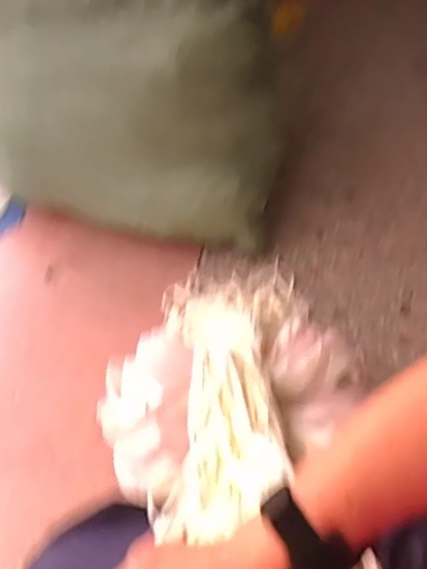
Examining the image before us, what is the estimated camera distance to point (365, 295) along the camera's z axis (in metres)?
1.20

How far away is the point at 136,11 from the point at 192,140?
0.25 metres

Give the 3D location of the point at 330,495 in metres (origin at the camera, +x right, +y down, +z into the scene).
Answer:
(0.067, 0.118, 0.336)

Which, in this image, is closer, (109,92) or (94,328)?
(109,92)

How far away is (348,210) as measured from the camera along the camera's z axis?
4.266 ft

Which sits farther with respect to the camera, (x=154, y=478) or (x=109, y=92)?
(x=109, y=92)

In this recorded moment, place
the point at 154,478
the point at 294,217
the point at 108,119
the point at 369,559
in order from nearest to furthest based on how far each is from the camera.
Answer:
the point at 369,559
the point at 154,478
the point at 108,119
the point at 294,217

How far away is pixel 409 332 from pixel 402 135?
0.74m

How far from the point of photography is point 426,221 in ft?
4.50

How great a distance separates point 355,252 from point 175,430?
60.9 cm

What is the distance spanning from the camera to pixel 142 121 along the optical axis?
41.92 inches

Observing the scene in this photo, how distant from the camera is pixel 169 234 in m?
1.20

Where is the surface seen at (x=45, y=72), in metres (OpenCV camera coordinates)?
(-0.308, -0.390, 1.058)

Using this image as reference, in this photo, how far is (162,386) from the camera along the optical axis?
0.82 meters

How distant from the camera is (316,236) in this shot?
1.39 metres

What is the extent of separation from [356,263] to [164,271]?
0.41m

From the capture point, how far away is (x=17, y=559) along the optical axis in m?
0.86

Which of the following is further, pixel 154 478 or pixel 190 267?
pixel 190 267

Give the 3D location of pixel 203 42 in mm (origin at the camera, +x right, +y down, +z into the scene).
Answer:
(-18, -437, 1017)

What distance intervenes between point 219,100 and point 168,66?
11.5 cm

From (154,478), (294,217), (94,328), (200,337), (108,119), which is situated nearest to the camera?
(154,478)

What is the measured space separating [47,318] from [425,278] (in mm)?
761

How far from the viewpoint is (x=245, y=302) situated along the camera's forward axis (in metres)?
1.10
